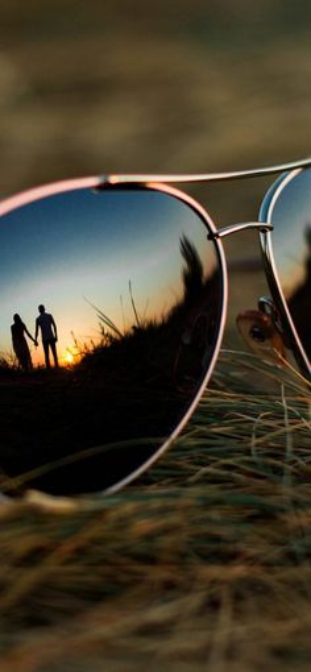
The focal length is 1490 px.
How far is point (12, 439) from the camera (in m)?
0.289
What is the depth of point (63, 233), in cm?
29.3
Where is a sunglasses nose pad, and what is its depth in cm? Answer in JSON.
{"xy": [261, 335], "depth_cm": 36.2}
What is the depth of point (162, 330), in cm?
31.3
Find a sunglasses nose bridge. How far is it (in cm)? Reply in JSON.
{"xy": [240, 228], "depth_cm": 34.8}
